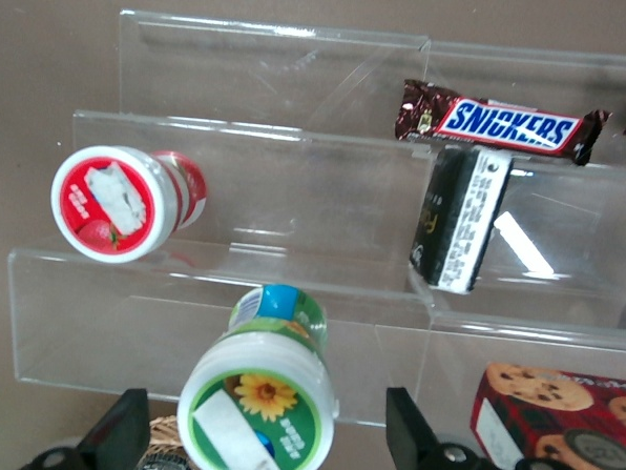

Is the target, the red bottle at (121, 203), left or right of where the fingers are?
left
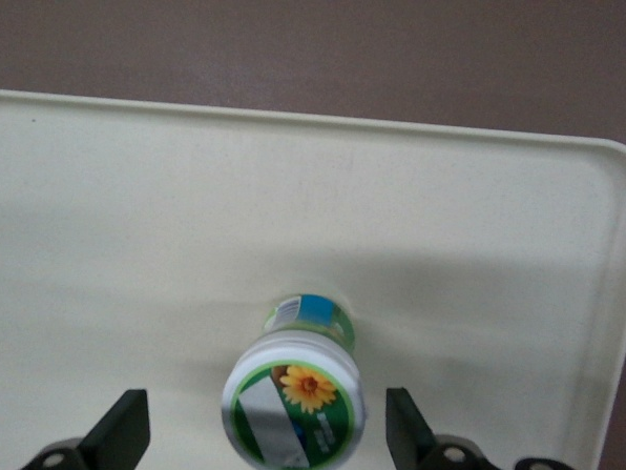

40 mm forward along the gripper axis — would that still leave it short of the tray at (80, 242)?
yes
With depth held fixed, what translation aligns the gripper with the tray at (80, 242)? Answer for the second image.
left: 117 mm; up: 48 mm
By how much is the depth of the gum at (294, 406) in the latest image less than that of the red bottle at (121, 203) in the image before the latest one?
44 mm
